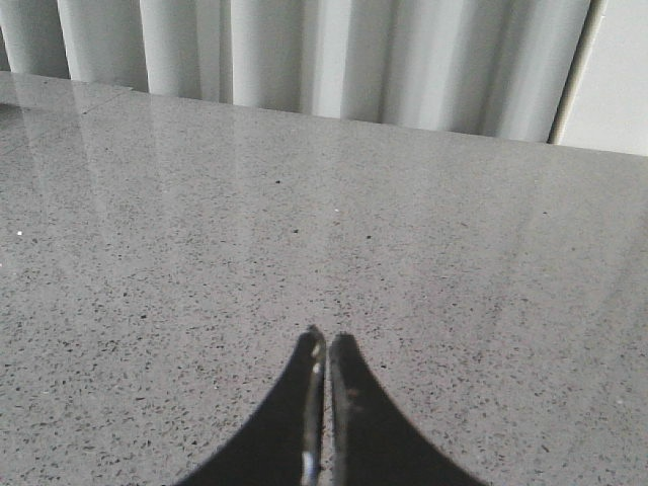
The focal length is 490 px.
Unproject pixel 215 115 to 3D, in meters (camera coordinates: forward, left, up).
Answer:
(0.631, 0.143, 0.148)

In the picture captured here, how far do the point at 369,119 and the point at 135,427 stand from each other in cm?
52.4

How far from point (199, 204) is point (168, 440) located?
0.23 meters

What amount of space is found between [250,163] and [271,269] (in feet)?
0.62

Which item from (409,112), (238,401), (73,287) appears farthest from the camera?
(409,112)

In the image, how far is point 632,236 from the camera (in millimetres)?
436

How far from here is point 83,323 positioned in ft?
0.98

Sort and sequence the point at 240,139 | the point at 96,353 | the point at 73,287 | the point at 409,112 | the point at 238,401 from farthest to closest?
1. the point at 409,112
2. the point at 240,139
3. the point at 73,287
4. the point at 96,353
5. the point at 238,401

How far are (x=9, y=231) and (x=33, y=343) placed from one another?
134mm

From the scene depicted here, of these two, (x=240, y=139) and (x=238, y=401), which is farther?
(x=240, y=139)

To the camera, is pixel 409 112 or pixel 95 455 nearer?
pixel 95 455

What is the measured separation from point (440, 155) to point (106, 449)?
45.3 cm

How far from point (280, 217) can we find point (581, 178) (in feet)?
1.10

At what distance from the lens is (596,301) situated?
0.35 metres

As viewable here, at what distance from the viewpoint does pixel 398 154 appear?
1.854 ft

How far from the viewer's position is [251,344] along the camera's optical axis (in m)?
0.29

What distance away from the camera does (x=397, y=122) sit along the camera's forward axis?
671 millimetres

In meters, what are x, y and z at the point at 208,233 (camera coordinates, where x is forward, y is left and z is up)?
(0.393, 0.095, -0.001)

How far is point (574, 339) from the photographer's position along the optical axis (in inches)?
12.47

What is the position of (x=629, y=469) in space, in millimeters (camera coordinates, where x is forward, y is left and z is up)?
(240, -145, -114)

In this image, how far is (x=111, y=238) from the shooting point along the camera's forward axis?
37.6 cm

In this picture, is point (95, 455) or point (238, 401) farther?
point (238, 401)

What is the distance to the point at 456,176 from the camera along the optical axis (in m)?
0.52
